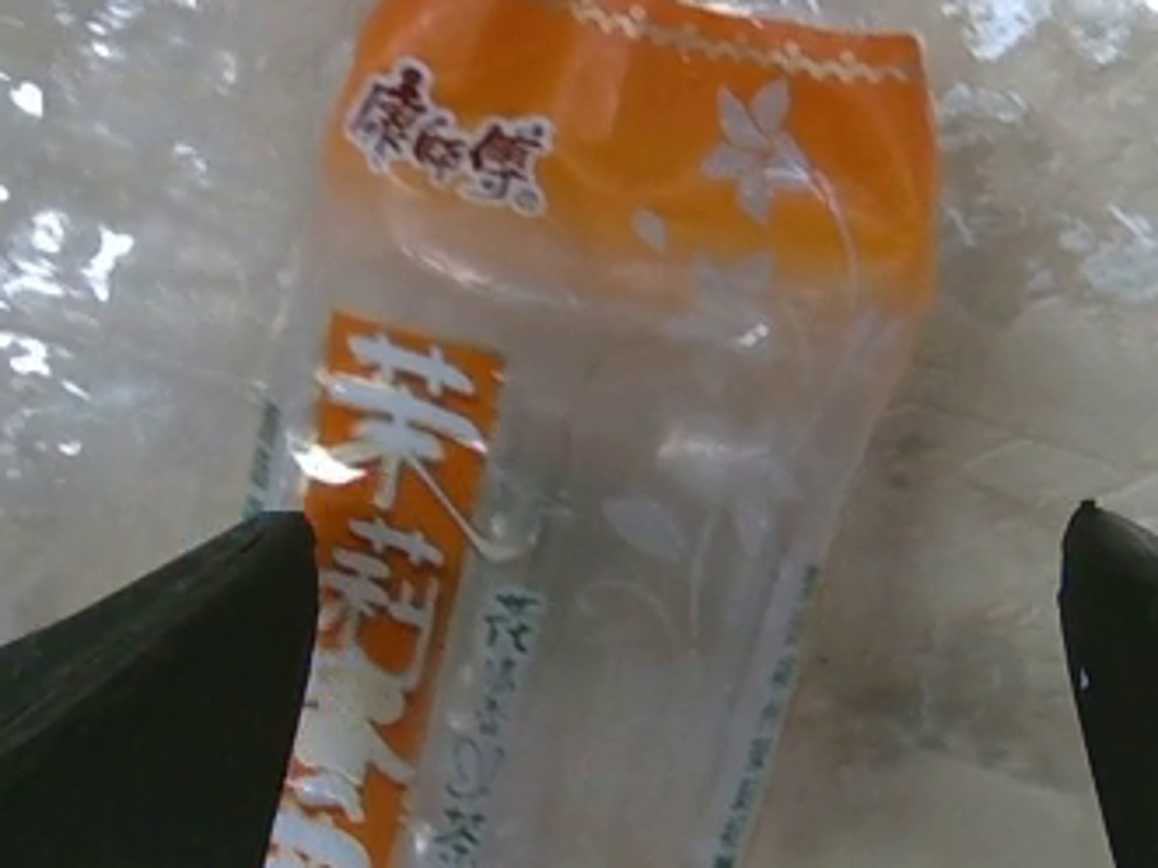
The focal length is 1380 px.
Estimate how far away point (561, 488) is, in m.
0.15
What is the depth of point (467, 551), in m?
0.15
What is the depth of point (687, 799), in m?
0.16
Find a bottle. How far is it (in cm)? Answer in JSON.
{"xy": [617, 288], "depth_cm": 14.4}
